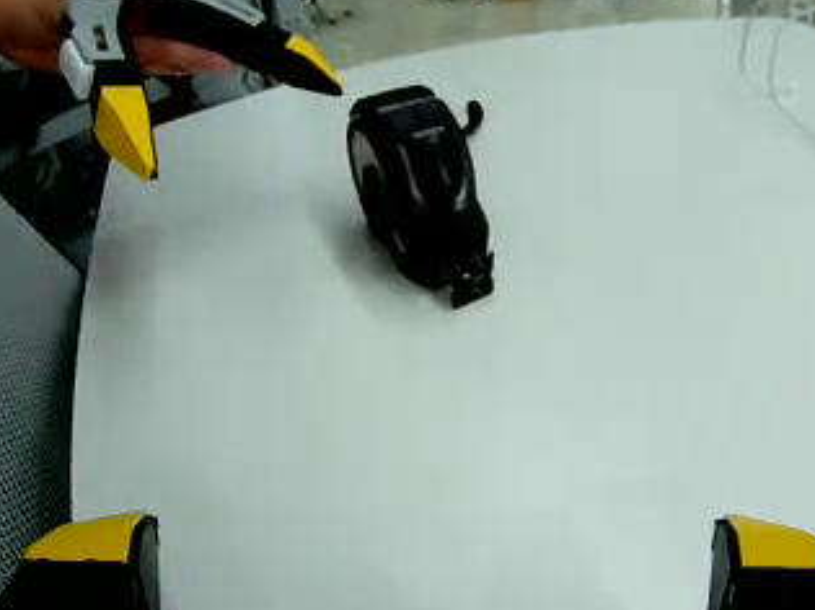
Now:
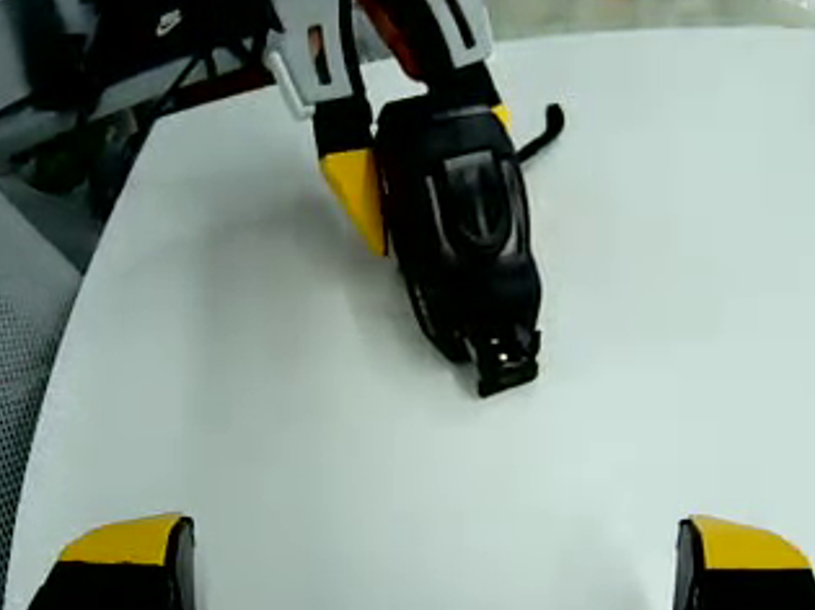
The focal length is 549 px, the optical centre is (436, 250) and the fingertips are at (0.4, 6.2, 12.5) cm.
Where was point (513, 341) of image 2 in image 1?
[471, 264]
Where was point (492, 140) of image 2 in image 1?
[443, 118]
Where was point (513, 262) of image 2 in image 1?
[466, 205]
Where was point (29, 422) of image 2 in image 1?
[57, 400]
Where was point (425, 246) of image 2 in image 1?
[401, 200]
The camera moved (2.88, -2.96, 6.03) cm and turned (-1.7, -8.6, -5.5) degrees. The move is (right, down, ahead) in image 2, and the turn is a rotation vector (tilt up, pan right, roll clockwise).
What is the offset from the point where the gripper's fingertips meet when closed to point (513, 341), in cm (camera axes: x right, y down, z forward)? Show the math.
In image 1: (471, 264)
Lens distortion: small
With the camera's turn undone = (471, 264) rotated by (1.7, 8.6, 5.5) degrees = (554, 255)
Parallax in y = 255 − 341 = -86 px
Pixels from centre = 255 − 250 = 5 px
Depth = (focal length × move down − pixels from centre × move ahead) ÷ parallax = (549 × (-2.96) − 5 × 6.03) ÷ (-86) = (-1625.04 − 30.15) ÷ (-86) = -1655.19 ÷ (-86) = 19.2 cm
Right of the camera = (x − centre x) × depth ÷ focal length = (513 − 436) × 19.2 ÷ 549 = 2.7 cm
Down from the camera = (y − centre y) × depth ÷ focal length = (341 − 250) × 19.2 ÷ 549 = 3.2 cm
Offset = (right, down, depth) − fingertips = (2.7, 3.2, 19.2) − (0.4, 6.2, 12.5) = (2.3, -3.0, 6.7) cm
Between the fingers? no
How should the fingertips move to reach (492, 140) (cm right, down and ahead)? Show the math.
In image 1: (443, 118)
Lens distortion: small
With the camera's turn undone = (443, 118) rotated by (1.7, 8.6, 5.5) degrees = (540, 104)
Parallax in x = 540 − 492 = 48 px
Pixels from centre = 540 − 436 = 104 px
Depth = (focal length × move right − pixels from centre × move ahead) ÷ parallax = (549 × 2.88 − 104 × 6.03) ÷ 48 = (1581.12 − 627.12) ÷ 48 = 954 ÷ 48 = 19.9 cm
Right of the camera = (x − centre x) × depth ÷ focal length = (492 − 436) × 19.9 ÷ 549 = 2.0 cm
Down from the camera = (y − centre y) × depth ÷ focal length = (140 − 250) × 19.9 ÷ 549 = -4.0 cm
Offset = (right, down, depth) − fingertips = (2.0, -4.0, 19.9) − (0.4, 6.2, 12.5) = (1.6, -10.2, 7.4) cm
Between the fingers? no
